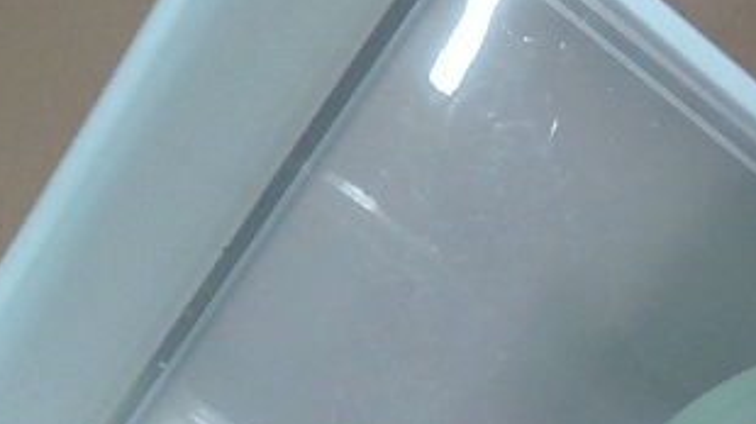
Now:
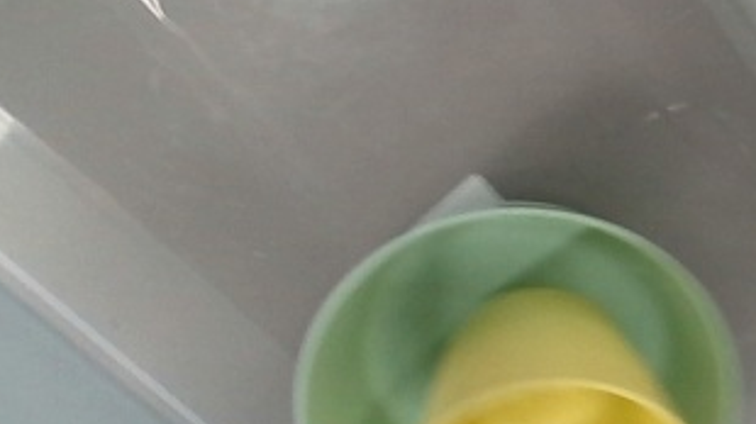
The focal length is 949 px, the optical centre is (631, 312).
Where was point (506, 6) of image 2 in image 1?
[629, 285]
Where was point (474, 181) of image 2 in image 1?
out of view
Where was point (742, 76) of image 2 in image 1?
out of view
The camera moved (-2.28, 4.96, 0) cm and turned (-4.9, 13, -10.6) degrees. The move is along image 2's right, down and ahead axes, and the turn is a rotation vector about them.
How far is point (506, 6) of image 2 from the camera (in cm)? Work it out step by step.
Same point in image 1: (629, 285)
Lens distortion: small
With the camera's turn undone = (629, 285) rotated by (4.9, -13, 10.6) degrees = (423, 181)
Shift in y = 181 - 6 = 175 px
Pixels from centre = 181 - 312 = -131 px
Depth = (focal length × move down - pixels from centre × move ahead) / shift = (949 × 4.96 - (-131) × 0) / 175 = (4707.04 - 0) / 175 = 4707.04 / 175 = 26.9 cm
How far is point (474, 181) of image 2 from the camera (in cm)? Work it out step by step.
Same point in image 1: out of view, so can't triangulate
Depth by eye ≈ 28.2 cm
